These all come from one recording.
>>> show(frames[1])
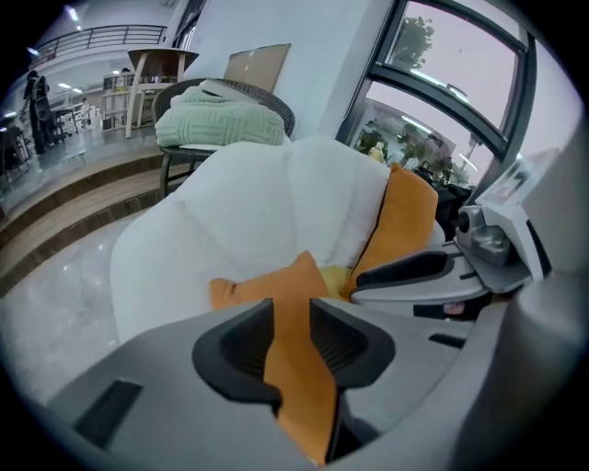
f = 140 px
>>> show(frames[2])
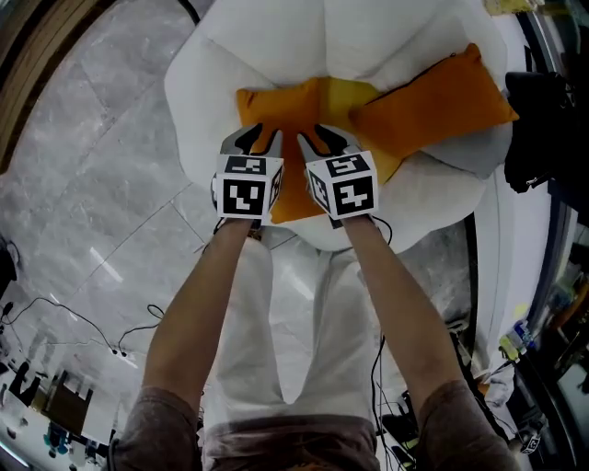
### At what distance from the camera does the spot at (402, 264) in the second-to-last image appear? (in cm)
The spot at (402, 264) in the second-to-last image has a depth from the camera of 11.4 cm.

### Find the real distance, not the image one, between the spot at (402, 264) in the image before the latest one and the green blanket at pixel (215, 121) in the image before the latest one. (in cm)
Measured in 3D, the distance from the spot at (402, 264) in the image before the latest one to the green blanket at pixel (215, 121) in the image before the latest one is 45.2 cm.

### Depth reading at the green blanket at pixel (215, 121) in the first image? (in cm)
The depth of the green blanket at pixel (215, 121) in the first image is 26.1 cm.

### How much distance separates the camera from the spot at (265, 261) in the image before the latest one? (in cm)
The spot at (265, 261) in the image before the latest one appears at a camera distance of 28.4 cm.

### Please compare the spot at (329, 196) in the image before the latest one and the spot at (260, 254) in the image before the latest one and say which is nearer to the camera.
For the spot at (329, 196) in the image before the latest one versus the spot at (260, 254) in the image before the latest one, closer to the camera is the spot at (260, 254) in the image before the latest one.

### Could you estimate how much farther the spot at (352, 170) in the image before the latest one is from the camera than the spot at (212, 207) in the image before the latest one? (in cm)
Taking the spot at (212, 207) in the image before the latest one as the reference, the spot at (352, 170) in the image before the latest one is farther away by 15.3 cm.

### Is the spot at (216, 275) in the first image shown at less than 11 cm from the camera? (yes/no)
no

